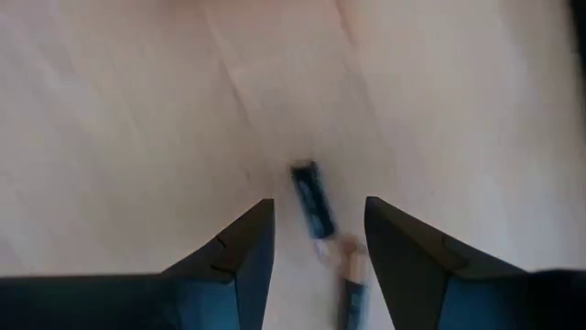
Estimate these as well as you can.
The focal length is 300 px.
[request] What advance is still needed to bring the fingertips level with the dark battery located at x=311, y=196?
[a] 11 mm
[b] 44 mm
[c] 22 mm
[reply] a
